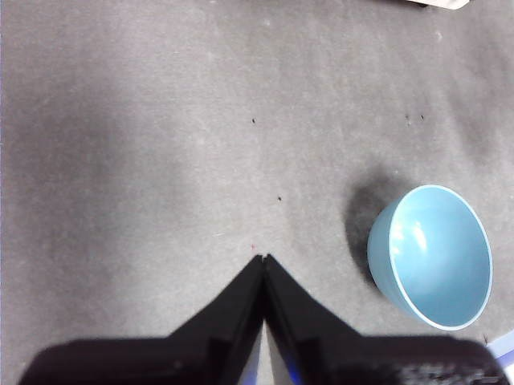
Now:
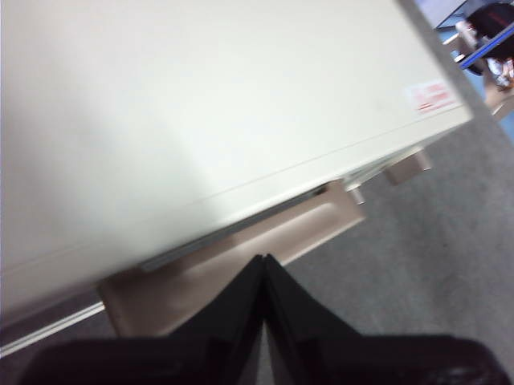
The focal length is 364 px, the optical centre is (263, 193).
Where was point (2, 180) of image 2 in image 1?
out of view
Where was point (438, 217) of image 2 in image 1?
out of view
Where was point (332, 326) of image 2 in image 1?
on the gripper
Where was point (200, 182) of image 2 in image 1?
out of view
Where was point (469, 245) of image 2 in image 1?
out of view
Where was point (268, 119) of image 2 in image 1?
out of view
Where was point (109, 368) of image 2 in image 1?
on the gripper
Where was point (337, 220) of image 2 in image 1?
out of view
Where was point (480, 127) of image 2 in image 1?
out of view
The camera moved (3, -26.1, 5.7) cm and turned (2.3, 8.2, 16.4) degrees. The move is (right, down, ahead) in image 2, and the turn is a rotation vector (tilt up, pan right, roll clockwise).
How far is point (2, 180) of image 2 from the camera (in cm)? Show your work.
Same point in image 1: out of view, so can't triangulate
Depth ≈ 12.7 cm
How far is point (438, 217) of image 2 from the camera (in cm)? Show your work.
Same point in image 1: out of view, so can't triangulate
Depth ≈ 55.4 cm
